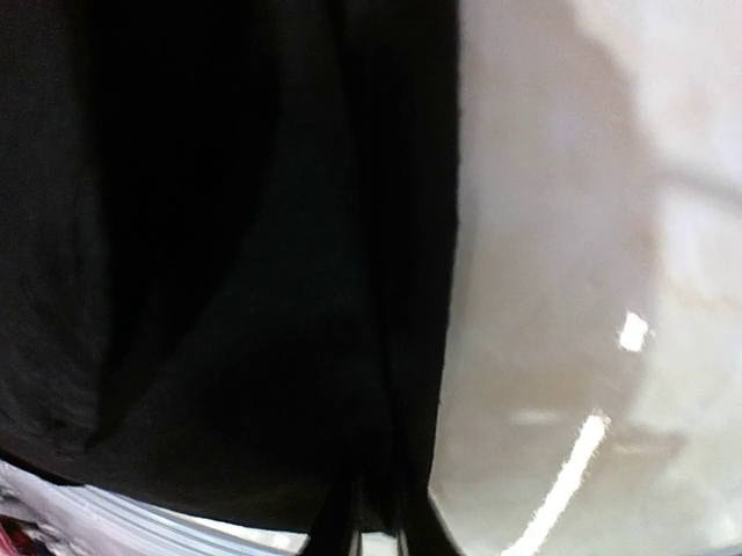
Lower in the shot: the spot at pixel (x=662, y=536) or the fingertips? the spot at pixel (x=662, y=536)
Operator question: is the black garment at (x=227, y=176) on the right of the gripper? no
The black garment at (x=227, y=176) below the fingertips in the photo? no
